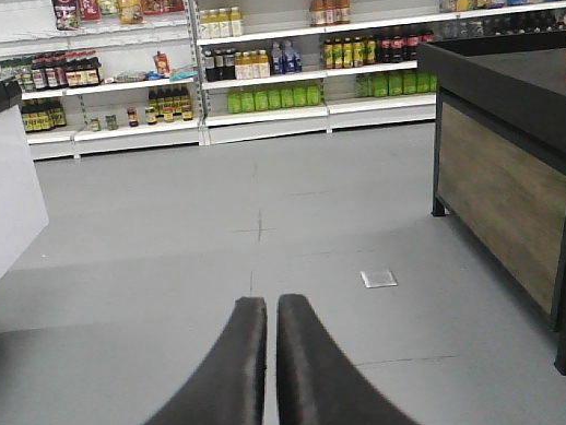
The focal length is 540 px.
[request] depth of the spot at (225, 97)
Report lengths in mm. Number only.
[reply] 4125
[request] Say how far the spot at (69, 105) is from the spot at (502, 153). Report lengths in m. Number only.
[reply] 3.406
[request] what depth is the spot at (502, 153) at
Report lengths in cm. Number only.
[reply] 170.8
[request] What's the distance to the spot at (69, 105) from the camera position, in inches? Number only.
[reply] 162.1
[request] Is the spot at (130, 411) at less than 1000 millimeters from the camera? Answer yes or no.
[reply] No
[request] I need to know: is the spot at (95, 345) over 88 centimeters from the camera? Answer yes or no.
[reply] Yes
